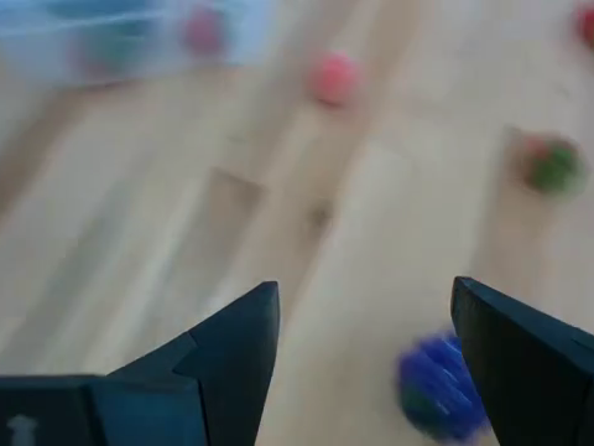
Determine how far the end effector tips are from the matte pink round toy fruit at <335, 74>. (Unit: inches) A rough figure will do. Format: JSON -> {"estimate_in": 8}
